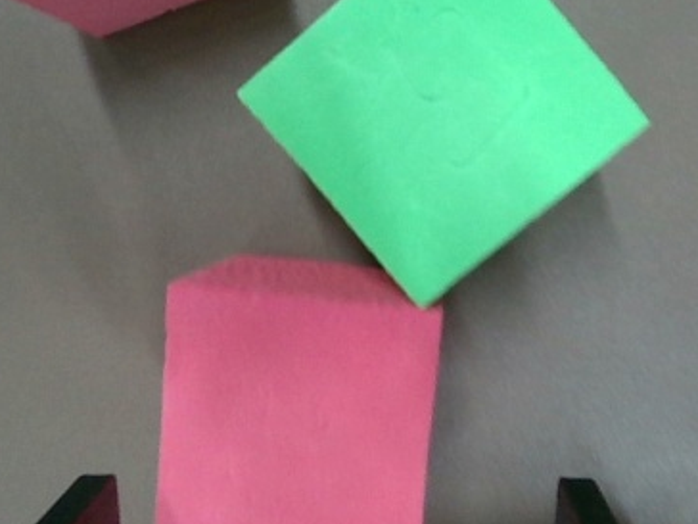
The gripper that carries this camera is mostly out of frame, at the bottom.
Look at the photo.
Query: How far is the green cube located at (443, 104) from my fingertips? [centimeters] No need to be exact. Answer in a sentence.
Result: The green cube located at (443, 104) is located 9 cm from the end effector's fingertips.
